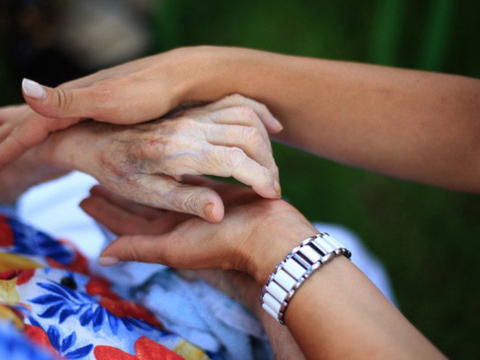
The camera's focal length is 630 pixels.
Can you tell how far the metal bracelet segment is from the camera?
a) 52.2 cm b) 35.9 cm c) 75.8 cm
b) 35.9 cm

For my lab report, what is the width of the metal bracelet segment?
1.7 cm.

